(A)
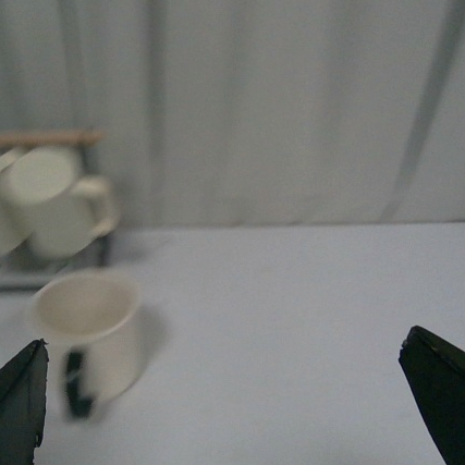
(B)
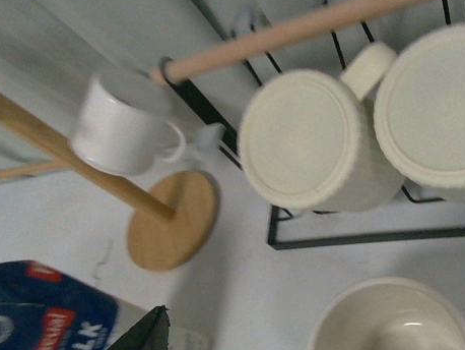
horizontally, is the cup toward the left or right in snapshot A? left
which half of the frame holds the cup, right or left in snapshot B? right
